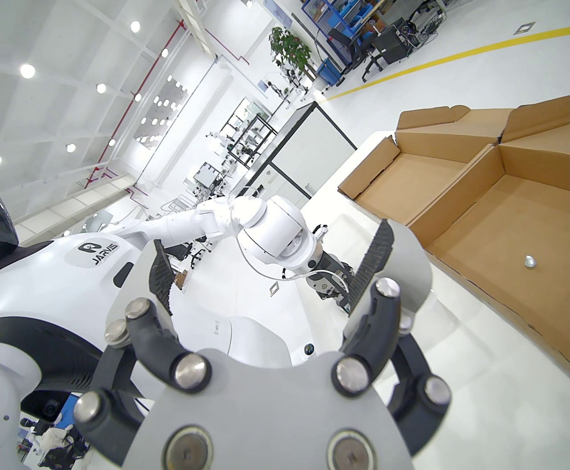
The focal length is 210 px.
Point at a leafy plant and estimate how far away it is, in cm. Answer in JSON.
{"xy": [290, 49], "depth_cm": 357.4}
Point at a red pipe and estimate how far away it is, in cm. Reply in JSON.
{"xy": [181, 23], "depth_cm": 481.1}
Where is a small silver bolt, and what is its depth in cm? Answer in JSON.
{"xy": [386, 286], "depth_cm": 7.7}
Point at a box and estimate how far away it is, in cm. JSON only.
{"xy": [487, 209], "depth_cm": 34.8}
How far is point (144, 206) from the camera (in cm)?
587.7
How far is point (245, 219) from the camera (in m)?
0.334
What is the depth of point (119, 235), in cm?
48.9
